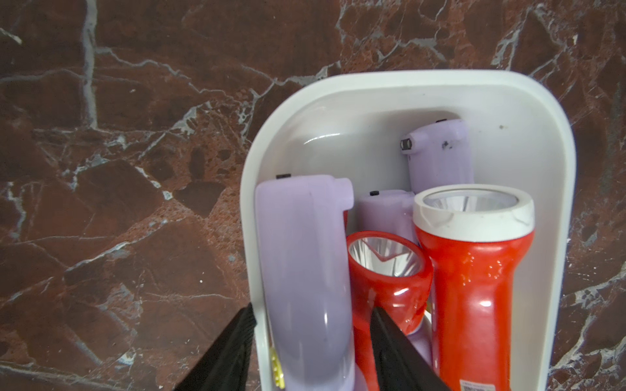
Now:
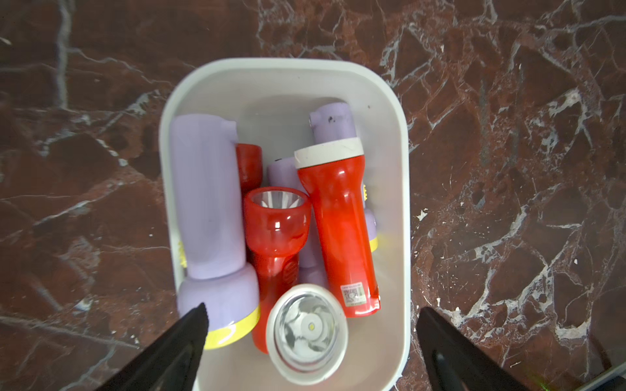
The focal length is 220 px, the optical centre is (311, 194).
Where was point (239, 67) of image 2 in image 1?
[353, 88]
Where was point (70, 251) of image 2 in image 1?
[109, 300]
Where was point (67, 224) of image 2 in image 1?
[104, 270]
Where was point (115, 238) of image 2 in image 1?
[160, 285]
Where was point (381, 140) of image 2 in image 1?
[510, 177]
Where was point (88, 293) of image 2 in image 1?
[131, 346]
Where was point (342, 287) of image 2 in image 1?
[463, 382]
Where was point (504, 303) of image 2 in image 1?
[599, 353]
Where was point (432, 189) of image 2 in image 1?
hidden
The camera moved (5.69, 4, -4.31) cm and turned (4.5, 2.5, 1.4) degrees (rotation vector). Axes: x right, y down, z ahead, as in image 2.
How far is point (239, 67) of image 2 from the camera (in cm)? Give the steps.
Same point in image 1: (353, 88)
Lens distortion: small, but non-square pixels can throw off triangulation
Depth ≈ 13.6 cm
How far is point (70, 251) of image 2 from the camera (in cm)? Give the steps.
Same point in image 1: (109, 300)
Lens distortion: small
With the camera's turn undone = (109, 300) rotated by (-4.5, -2.5, -1.4) degrees = (84, 333)
Shift in y = 333 − 251 = 82 px
Pixels from centre = 333 − 194 = 139 px
Depth = (focal length × move down − pixels from centre × move ahead) / shift = (220 × 4 − 139 × (-4.31)) / 82 = (880 − (-599.09)) / 82 = 1479.09 / 82 = 18.0 cm
